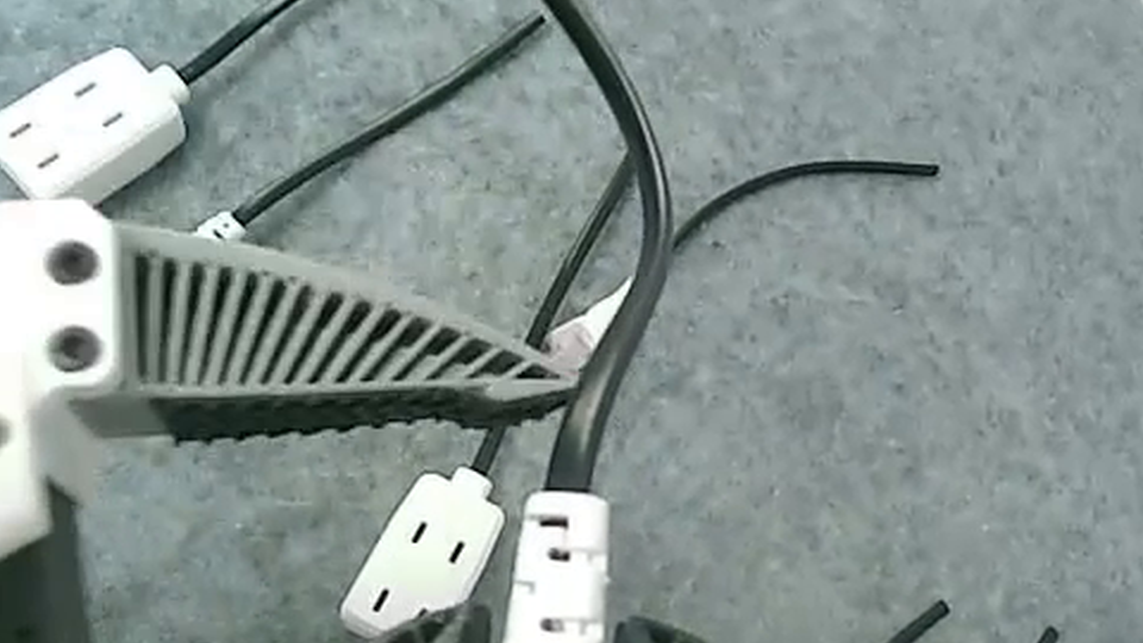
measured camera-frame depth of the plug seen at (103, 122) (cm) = 31.5
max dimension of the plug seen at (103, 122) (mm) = 58
